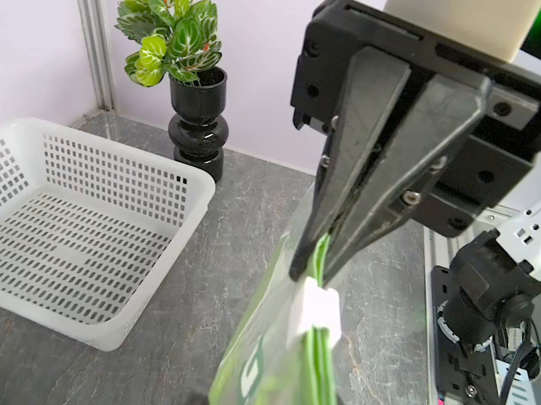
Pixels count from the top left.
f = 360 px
[request] How far away does the spot at column 29, row 228 sit from the point where this was shot, in centimeters?
[reply] 51.9 centimetres
[request] What's the z-distance of the spot at column 62, row 255 from the camera, in centimeters?
[reply] 49.5 centimetres
[request] Judge whether the spot at column 13, row 97 lies more than 91 centimetres away from the camera. Return a boolean.
[reply] False
[request] camera to the spot at column 73, row 227 longer than camera to the spot at column 521, row 257? Return a boolean.
[reply] True
[request] Depth-wise, the spot at column 505, row 122 or the spot at column 160, row 371: which comes first?
[reply] The spot at column 505, row 122
